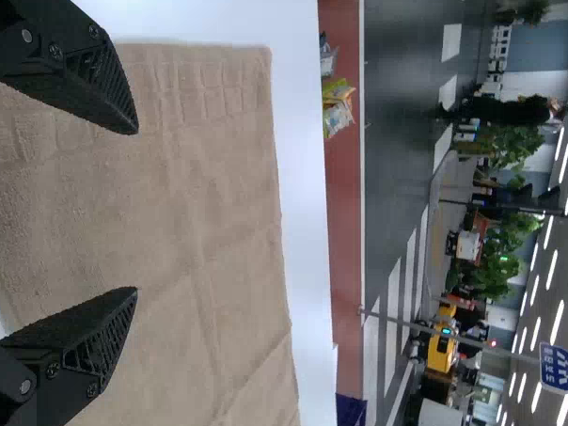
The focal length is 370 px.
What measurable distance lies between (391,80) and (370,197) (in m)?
1.205

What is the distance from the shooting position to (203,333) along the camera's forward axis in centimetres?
40.1

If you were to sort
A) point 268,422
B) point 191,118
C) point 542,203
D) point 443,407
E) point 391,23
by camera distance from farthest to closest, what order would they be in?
point 443,407 > point 542,203 > point 391,23 > point 268,422 > point 191,118

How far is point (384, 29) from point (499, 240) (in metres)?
9.193

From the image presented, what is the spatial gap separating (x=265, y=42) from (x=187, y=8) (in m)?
0.125

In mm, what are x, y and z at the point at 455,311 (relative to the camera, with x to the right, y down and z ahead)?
(4038, 2326, 8739)

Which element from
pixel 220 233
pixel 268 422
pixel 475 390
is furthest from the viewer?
pixel 475 390

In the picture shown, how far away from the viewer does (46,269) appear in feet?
0.807

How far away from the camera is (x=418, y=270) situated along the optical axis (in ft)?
21.399

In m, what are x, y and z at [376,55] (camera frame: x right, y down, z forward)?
(0.802, -1.370, 3.187)

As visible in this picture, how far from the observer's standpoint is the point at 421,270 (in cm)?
671.1

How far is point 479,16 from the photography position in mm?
8769

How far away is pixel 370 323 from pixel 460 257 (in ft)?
17.967

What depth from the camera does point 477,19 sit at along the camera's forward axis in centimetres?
854.9

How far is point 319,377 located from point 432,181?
248.55 inches

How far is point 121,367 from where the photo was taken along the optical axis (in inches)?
12.29

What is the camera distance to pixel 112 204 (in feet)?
0.929

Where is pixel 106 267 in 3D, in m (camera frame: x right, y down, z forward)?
(-0.139, 0.043, 0.286)

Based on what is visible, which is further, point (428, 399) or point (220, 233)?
point (428, 399)

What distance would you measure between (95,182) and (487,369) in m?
10.728

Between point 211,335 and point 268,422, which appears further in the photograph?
point 268,422

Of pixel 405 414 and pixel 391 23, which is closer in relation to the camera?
pixel 391 23

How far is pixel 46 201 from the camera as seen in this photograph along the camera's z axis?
0.240 metres
